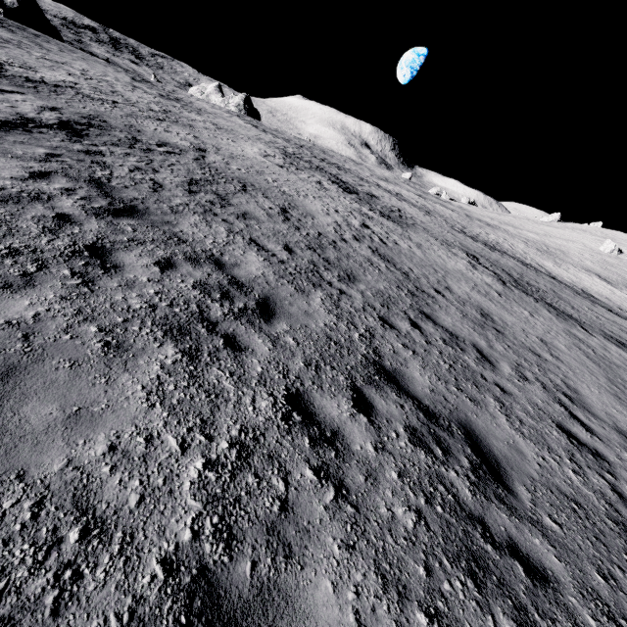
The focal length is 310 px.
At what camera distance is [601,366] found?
11.2 m

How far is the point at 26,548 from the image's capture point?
185 centimetres

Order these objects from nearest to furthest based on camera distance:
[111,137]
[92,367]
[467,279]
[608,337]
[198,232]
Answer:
1. [92,367]
2. [198,232]
3. [111,137]
4. [467,279]
5. [608,337]

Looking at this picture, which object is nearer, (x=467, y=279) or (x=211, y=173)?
(x=211, y=173)

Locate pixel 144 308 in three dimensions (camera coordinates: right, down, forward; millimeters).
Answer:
(-2304, -73, 4273)

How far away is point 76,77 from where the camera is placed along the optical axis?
2297 cm

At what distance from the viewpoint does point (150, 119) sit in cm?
1981

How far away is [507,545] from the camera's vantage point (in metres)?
3.30

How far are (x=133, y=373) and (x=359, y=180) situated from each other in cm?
4449

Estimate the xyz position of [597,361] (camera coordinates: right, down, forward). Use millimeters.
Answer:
(10453, 1787, 11555)

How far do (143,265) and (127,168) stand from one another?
649 centimetres

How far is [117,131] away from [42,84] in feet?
23.2

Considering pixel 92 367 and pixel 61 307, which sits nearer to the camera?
pixel 92 367

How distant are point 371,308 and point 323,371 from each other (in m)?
3.50

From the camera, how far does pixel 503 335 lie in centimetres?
998

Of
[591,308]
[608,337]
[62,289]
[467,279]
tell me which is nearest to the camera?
[62,289]

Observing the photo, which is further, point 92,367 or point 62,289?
point 62,289

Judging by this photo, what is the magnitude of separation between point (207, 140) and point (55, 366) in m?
22.5

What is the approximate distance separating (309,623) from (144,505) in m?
1.38

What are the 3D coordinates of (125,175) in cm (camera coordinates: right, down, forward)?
(-546, -401, 912)

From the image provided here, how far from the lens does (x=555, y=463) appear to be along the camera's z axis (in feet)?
16.8

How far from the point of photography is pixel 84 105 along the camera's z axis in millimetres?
15664

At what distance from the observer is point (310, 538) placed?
253cm
